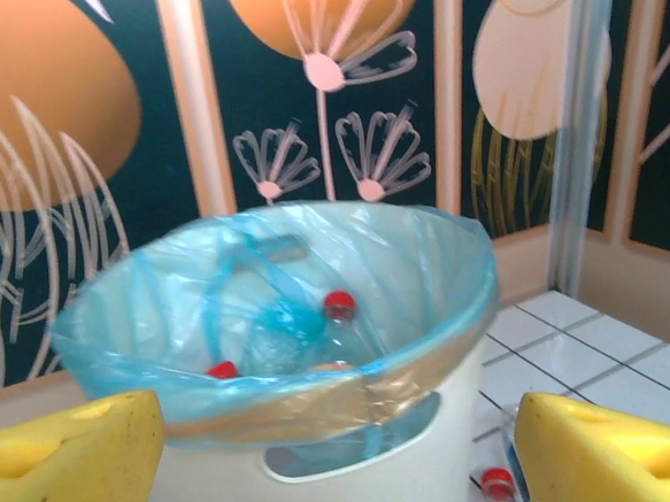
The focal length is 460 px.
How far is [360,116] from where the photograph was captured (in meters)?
0.603

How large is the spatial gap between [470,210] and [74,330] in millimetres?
620

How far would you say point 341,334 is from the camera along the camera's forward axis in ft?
1.400

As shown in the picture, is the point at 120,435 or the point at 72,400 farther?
the point at 72,400

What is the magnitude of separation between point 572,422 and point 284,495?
0.172 metres

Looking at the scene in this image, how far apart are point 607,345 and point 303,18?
2.013 feet

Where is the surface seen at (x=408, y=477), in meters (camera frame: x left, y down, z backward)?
(-0.037, 0.115, -0.230)

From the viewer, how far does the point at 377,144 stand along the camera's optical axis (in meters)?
0.625

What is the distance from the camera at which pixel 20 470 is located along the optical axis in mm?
71

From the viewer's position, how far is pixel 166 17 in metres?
0.471

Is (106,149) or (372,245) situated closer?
(372,245)

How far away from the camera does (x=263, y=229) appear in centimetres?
41.5

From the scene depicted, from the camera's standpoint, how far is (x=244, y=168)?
556 millimetres

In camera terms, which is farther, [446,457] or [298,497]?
[446,457]

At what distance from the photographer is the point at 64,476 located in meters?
0.062

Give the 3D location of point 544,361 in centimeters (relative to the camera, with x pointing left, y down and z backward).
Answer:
(-29.7, 15.6, -64.4)
